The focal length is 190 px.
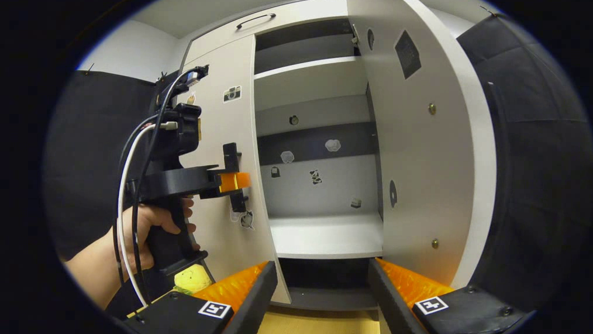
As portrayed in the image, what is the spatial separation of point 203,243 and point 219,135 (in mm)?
315

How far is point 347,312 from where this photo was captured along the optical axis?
15.72 inches

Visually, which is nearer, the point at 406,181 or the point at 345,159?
the point at 406,181

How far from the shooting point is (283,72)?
372 mm

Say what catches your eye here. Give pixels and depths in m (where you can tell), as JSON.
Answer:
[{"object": "cabinet", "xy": [300, 23]}, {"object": "yellow plush toy", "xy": [192, 278], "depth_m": 0.556}]

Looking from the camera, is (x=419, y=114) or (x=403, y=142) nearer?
(x=419, y=114)

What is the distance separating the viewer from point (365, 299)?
1.150 feet

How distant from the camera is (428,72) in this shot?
78 mm

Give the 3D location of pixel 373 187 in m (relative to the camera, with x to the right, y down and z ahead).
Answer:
(0.250, 0.074, 0.564)

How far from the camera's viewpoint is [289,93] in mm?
513

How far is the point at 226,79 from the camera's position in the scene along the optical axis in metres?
0.35

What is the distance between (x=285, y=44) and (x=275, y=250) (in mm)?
631

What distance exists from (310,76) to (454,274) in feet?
1.55

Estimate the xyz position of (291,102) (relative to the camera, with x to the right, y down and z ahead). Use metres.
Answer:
(-0.022, -0.249, 0.607)

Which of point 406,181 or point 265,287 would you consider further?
point 406,181

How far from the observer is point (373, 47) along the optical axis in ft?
0.62

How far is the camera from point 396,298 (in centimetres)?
6.8

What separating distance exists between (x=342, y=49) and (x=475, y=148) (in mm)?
617
